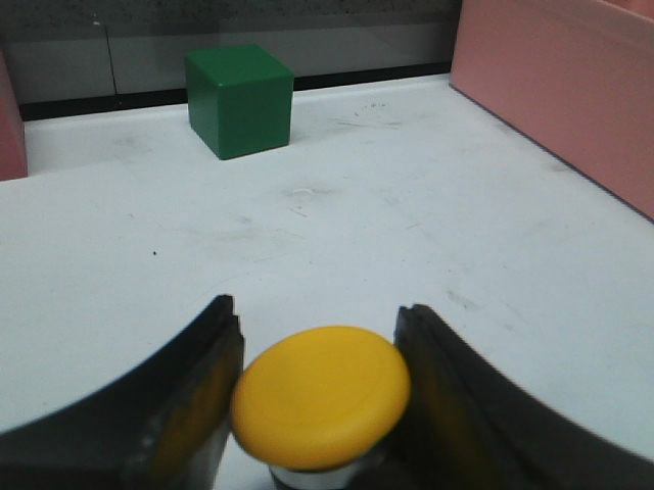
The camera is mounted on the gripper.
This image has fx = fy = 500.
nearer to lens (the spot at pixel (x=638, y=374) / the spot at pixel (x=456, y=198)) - the spot at pixel (x=638, y=374)
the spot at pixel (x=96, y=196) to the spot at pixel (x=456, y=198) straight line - 7.9 inches
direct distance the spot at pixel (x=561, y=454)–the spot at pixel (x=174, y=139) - 11.6 inches
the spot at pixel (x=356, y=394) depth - 3.8 inches
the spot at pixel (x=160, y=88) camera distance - 13.9 inches
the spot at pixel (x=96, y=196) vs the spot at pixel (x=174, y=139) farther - the spot at pixel (x=174, y=139)
